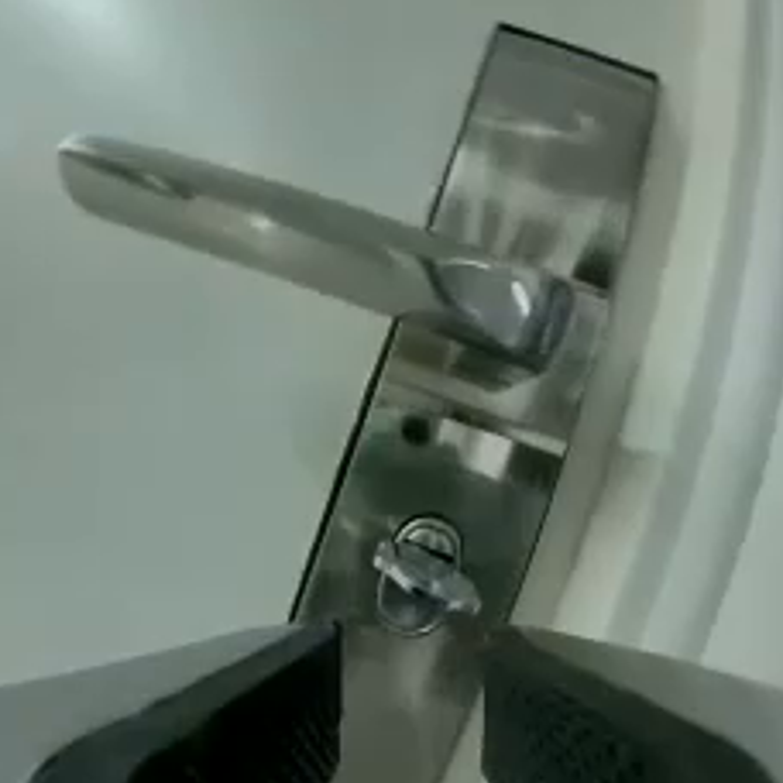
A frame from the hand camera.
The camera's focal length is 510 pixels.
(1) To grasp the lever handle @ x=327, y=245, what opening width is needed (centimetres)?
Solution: 2.2 centimetres
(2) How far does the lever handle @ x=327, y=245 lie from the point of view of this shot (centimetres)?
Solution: 11.2 centimetres
